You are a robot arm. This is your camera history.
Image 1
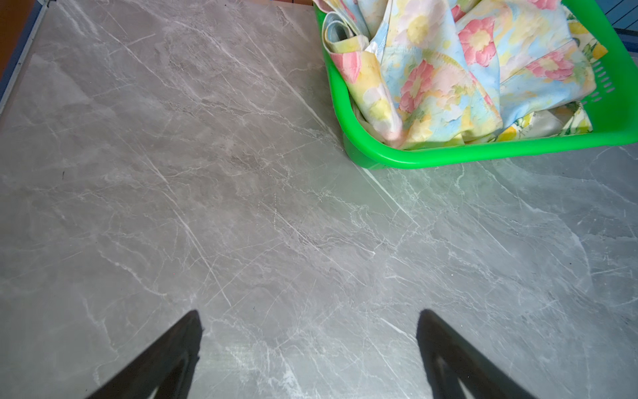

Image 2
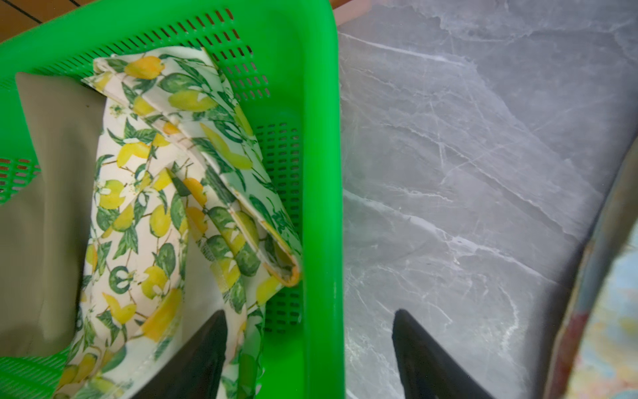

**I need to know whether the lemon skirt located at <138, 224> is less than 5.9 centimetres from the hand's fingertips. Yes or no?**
No.

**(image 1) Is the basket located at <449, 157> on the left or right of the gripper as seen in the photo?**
Right.

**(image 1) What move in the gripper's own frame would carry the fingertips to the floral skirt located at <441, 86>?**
12.8 centimetres to the right, 8.0 centimetres up, 17.2 centimetres forward.

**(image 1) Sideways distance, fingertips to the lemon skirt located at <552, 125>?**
27.7 centimetres to the right.

